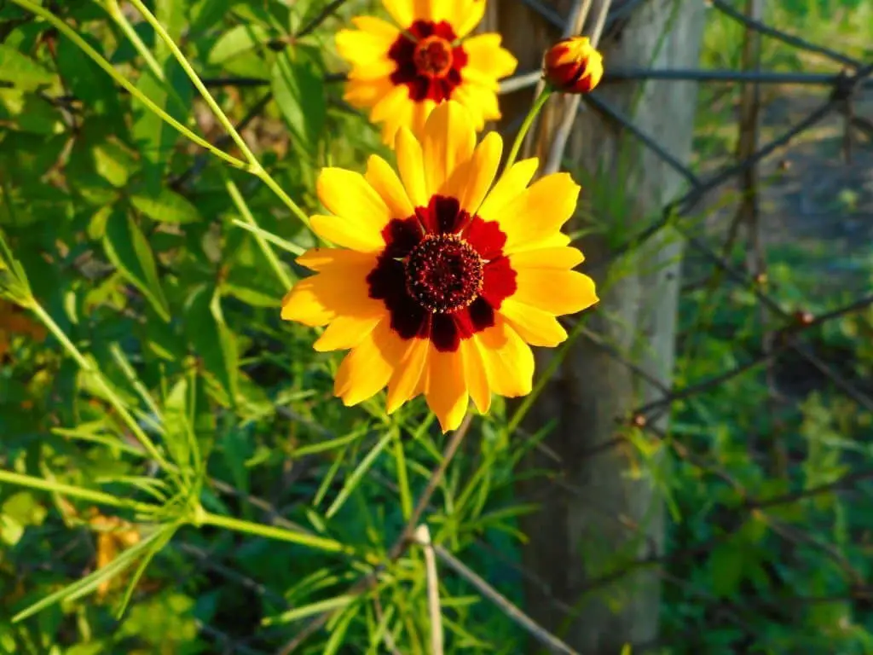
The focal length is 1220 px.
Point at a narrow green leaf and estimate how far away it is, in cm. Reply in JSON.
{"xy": [91, 579], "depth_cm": 14.7}
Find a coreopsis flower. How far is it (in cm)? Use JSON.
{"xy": [441, 271], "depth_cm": 14.5}
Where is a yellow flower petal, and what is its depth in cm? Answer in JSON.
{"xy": [332, 291], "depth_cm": 13.6}
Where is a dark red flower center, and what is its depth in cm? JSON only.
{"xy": [442, 275], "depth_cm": 14.5}
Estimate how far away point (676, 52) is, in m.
0.177
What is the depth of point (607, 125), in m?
0.181
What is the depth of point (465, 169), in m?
0.131
